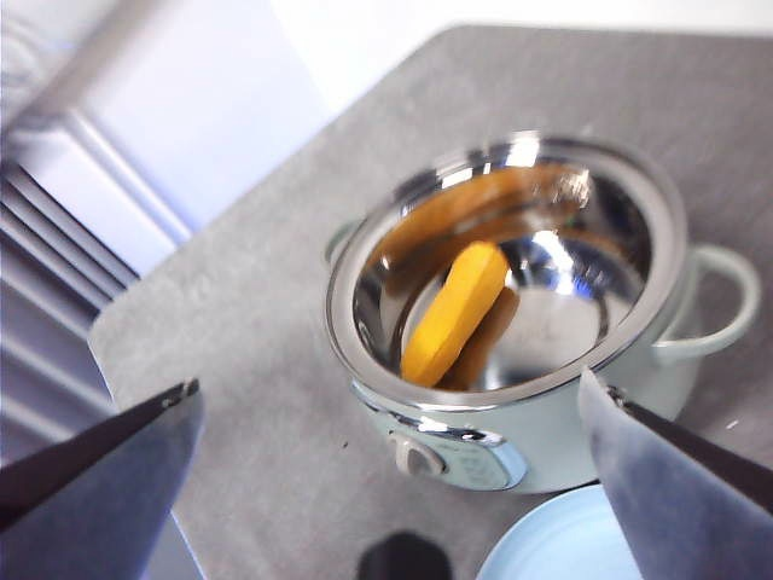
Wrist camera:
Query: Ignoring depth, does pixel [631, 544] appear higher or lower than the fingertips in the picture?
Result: Lower.
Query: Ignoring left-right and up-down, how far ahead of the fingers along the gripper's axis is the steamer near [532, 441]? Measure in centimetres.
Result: 13.8 centimetres.
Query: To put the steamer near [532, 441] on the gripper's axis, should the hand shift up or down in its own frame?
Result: Down.
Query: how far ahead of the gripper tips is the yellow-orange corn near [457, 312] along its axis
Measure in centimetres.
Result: 25.7 centimetres.
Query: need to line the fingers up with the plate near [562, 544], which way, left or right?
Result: Right.
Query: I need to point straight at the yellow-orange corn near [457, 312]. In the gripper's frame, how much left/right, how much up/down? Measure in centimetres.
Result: 4.6 centimetres right; 9.2 centimetres down.
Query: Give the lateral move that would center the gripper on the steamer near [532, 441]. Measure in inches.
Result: 3.0 inches right.
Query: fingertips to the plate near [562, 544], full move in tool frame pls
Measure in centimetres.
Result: 10.5 centimetres right; 20.2 centimetres down; 14.7 centimetres forward.
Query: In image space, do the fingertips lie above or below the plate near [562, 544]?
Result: Above.
